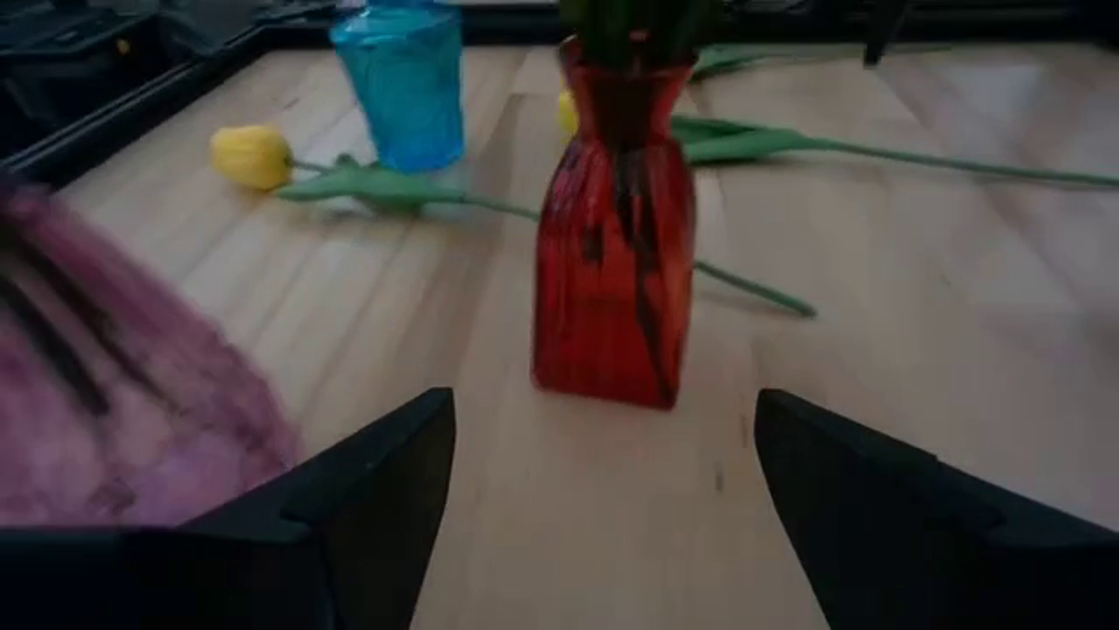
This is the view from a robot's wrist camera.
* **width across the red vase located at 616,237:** 1.8 in.
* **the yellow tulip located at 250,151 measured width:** 1.7 in.
